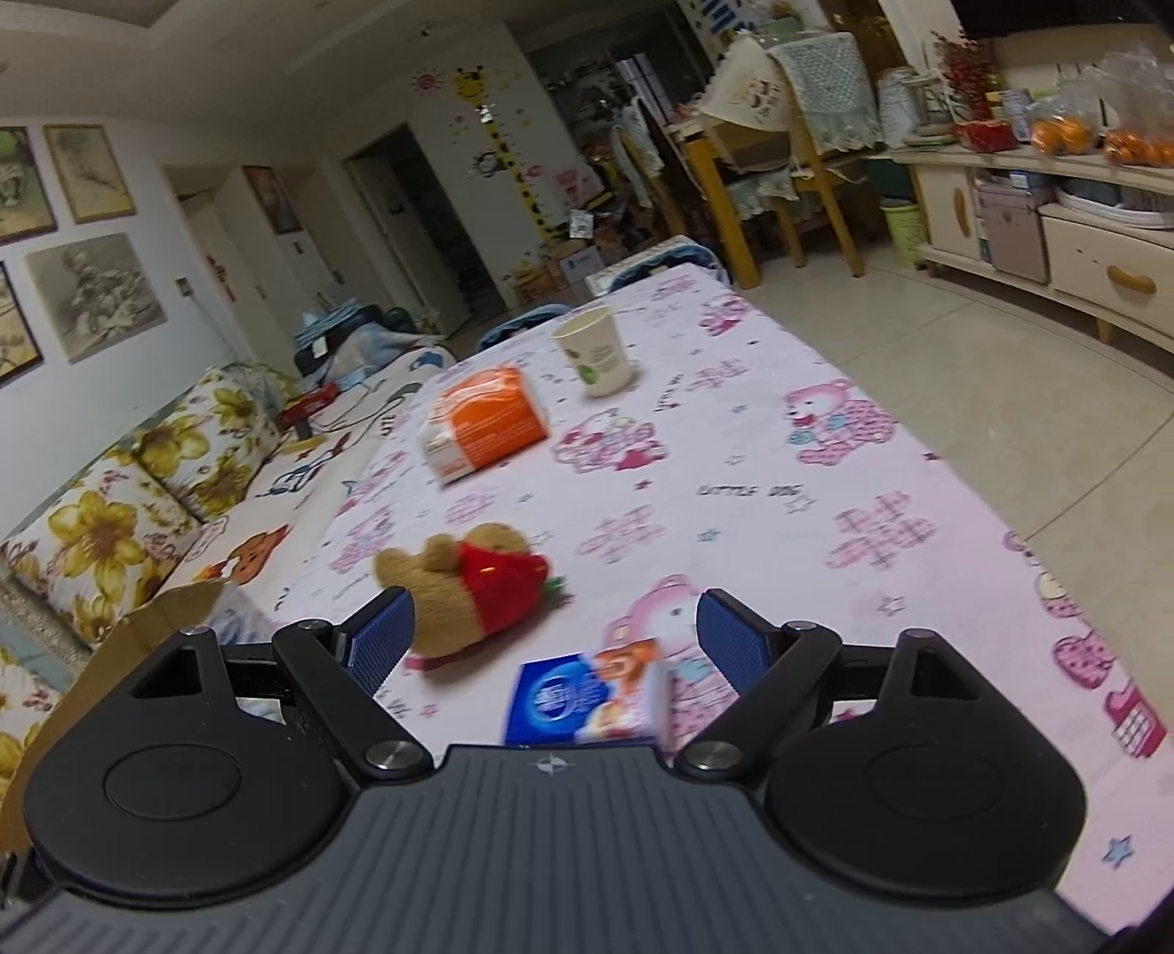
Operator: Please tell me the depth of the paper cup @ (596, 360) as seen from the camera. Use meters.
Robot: 0.482m.
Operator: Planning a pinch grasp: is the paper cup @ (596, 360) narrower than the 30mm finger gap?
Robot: No.
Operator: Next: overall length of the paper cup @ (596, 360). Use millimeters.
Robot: 83mm.
